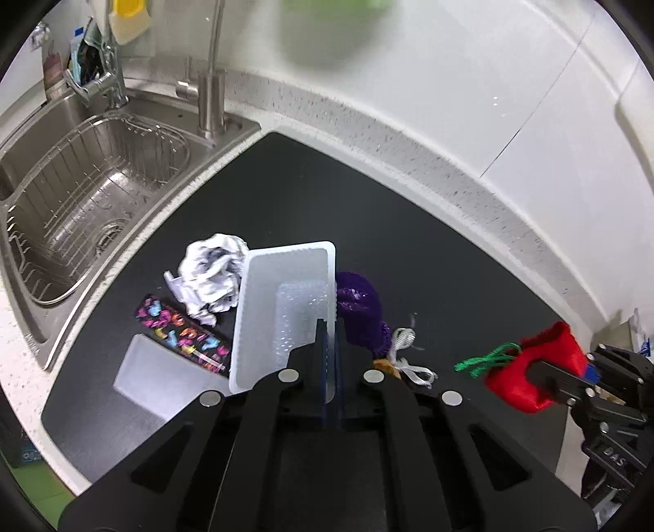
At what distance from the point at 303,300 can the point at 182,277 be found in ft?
0.290

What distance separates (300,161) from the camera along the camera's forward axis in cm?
28.9

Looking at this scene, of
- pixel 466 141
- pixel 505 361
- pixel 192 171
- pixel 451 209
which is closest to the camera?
pixel 505 361

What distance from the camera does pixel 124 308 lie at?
15.4 cm

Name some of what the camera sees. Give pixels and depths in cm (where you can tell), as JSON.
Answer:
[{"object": "colourful patterned wrapper", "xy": [184, 334], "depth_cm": 14.5}, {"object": "purple pouch", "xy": [360, 311], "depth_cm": 20.2}, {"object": "white plastic container", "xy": [282, 311], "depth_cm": 15.4}, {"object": "white lid", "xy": [160, 377], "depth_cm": 13.4}, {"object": "red pouch", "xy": [516, 383], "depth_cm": 10.8}, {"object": "steel sink", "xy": [82, 197]}]

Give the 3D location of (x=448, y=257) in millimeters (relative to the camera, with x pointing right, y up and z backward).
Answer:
(148, 10, -281)

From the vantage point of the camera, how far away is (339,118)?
1.007ft

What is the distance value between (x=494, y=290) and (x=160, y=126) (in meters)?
0.530

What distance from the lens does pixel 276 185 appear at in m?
0.259

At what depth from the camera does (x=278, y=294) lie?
0.528 feet

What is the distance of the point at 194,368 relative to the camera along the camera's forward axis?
0.476 ft

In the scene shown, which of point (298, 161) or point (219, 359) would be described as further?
point (298, 161)

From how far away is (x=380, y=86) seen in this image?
10.17 inches

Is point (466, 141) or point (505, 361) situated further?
point (466, 141)

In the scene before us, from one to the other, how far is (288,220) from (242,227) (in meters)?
0.046

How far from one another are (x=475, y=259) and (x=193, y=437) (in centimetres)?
34.6

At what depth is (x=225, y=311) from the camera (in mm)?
182

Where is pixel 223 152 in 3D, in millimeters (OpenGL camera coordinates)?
(-124, 135, -264)
